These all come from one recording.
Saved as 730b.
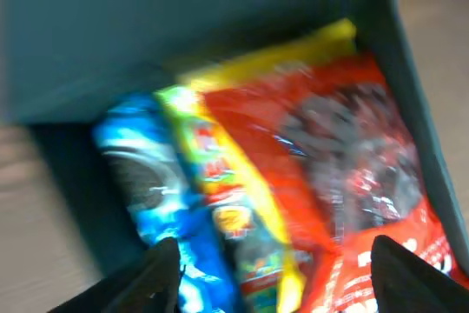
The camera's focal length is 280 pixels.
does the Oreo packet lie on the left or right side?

left

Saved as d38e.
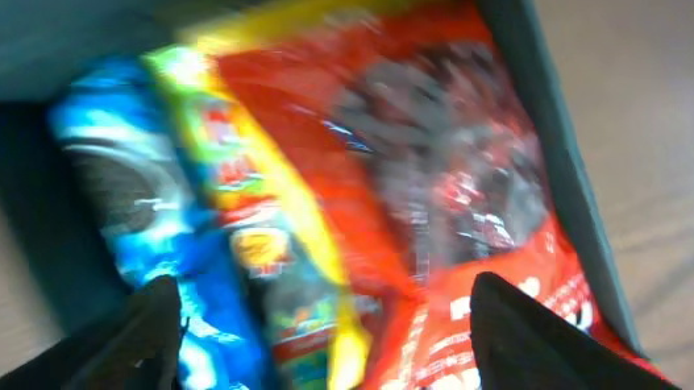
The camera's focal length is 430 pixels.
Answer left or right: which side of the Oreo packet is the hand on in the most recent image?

right

